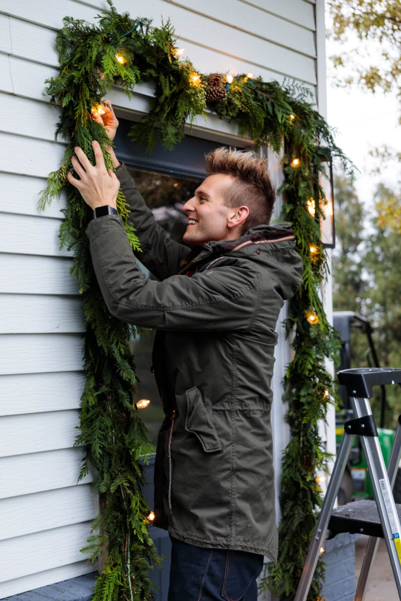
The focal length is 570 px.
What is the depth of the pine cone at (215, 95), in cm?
267.6
